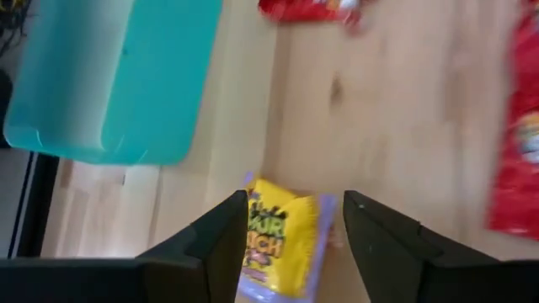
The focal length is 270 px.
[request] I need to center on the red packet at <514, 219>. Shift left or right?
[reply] right
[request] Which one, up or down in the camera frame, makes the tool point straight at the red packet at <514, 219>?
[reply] down
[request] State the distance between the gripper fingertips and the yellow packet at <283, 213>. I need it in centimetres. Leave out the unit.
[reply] 5.7
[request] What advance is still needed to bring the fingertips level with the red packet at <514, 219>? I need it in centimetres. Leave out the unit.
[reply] 1.7
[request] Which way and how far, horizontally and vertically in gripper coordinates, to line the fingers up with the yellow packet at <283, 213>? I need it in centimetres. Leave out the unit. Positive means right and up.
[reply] [-0.3, -3.4]
